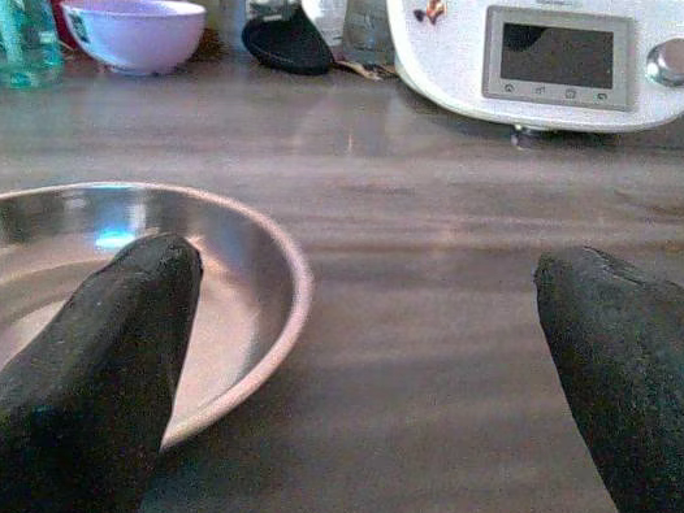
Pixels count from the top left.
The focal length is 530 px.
The depth of the steel bowl located at 224,325 is 186 millimeters.
From the viewpoint of this photo, point 402,169 is 360 millimeters away.
The distance from point 83,162 to the steel bowl located at 224,325 is 201 millimeters.
For point 225,369 versus point 83,162, closer to the camera is point 225,369.
